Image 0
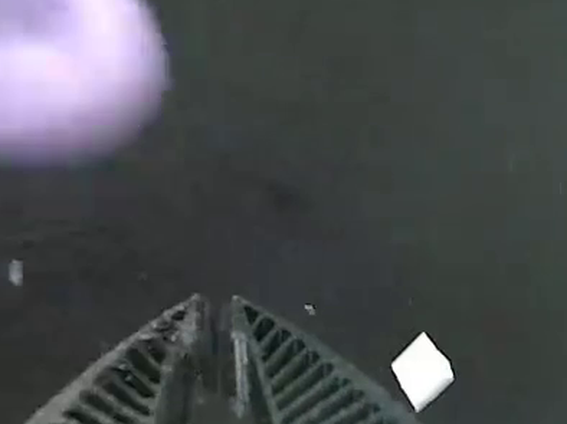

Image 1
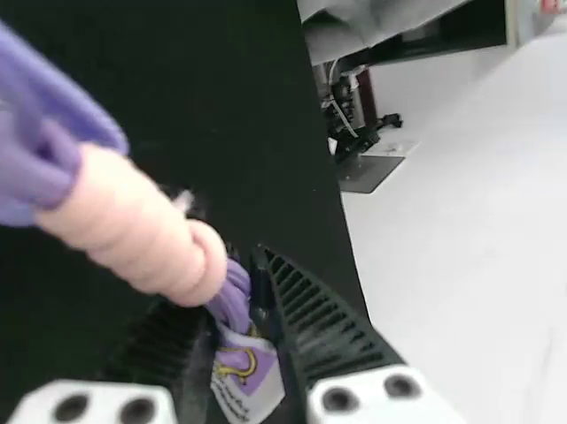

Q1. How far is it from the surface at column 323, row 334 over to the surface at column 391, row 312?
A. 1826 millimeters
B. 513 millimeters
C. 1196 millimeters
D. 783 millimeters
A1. D

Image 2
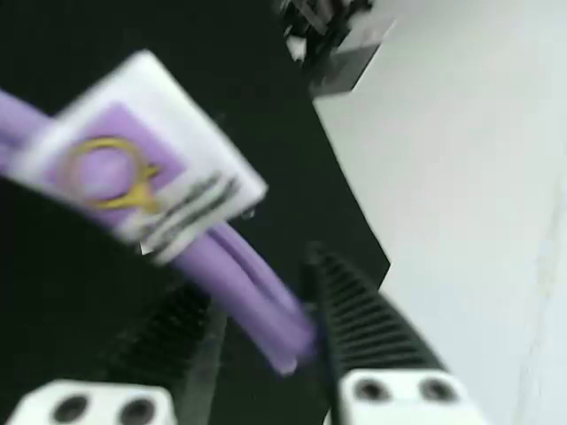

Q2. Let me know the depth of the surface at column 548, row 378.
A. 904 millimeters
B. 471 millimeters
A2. B

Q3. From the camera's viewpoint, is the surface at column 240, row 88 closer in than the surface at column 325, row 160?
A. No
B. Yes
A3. B

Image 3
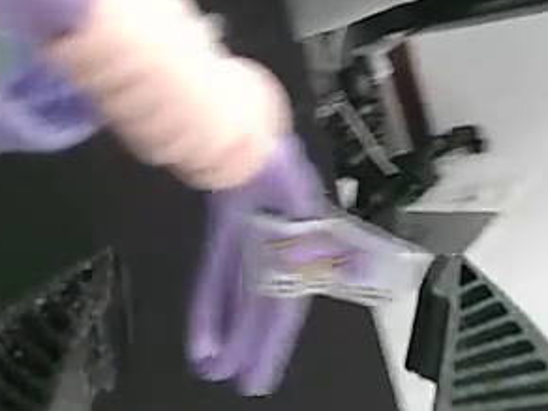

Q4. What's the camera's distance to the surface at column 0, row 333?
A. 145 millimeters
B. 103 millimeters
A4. B

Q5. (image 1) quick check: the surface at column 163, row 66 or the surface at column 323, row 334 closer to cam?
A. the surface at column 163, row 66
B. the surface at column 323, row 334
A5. B

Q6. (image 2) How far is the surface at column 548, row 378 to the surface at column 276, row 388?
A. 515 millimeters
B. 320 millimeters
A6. B

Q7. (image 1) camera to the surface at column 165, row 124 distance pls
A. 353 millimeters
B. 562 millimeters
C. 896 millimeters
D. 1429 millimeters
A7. A

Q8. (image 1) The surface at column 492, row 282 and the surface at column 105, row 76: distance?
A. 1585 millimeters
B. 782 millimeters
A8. B

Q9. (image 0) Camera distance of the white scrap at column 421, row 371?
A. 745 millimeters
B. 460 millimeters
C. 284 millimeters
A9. C

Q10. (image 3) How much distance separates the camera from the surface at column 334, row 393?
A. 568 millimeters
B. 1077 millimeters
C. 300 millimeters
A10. A

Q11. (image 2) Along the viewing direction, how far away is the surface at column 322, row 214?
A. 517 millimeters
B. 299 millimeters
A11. A

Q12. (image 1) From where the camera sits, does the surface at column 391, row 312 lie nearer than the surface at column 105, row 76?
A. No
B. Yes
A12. A

